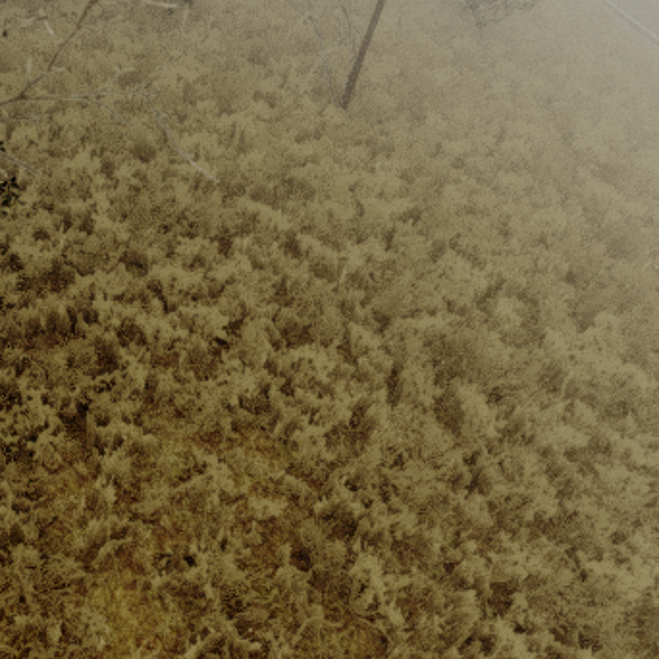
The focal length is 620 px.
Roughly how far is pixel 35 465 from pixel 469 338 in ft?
16.4

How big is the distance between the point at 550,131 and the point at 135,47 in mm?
8464

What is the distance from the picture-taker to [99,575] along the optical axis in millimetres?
4749

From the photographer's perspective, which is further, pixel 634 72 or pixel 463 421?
pixel 634 72

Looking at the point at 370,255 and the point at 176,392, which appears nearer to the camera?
the point at 176,392

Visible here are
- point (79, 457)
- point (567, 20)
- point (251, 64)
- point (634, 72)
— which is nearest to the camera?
point (79, 457)

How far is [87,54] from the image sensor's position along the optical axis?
402 inches

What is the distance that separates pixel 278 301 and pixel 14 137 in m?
4.10

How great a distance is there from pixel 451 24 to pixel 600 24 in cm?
670

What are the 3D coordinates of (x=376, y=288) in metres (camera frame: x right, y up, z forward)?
(0.59, 0.57, 8.76)

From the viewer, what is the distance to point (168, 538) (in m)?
5.19

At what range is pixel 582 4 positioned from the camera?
24.4 m

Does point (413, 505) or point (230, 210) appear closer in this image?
point (413, 505)

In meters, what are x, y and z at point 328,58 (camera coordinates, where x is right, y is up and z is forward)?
(-0.11, 5.76, 13.36)

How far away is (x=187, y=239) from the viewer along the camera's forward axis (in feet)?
24.4

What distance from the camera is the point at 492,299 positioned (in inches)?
351

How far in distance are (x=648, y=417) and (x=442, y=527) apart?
10.5ft

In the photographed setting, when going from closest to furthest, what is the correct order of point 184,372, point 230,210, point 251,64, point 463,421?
point 184,372 → point 463,421 → point 230,210 → point 251,64

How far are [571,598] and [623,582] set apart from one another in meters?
0.95

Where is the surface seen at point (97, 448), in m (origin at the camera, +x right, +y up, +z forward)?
(-2.18, -1.11, 5.47)

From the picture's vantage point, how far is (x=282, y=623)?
5.08 m

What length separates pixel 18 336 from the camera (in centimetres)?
593

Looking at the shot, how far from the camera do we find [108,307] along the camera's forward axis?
6026 mm
